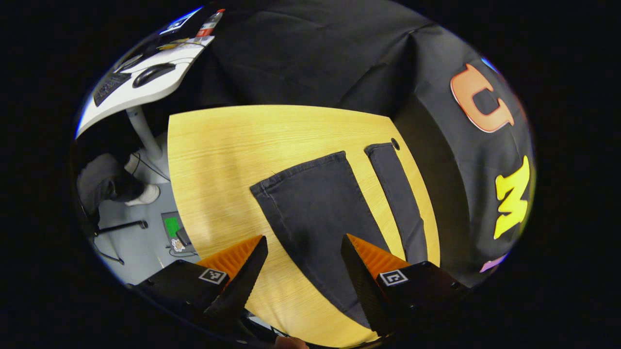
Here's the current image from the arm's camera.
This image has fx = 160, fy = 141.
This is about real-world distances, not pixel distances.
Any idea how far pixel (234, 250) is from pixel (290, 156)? About 17.2 centimeters.
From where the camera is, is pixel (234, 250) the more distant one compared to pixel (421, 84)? No.
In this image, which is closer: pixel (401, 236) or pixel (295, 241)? Pixel (295, 241).
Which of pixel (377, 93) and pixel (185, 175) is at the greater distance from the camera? Pixel (377, 93).
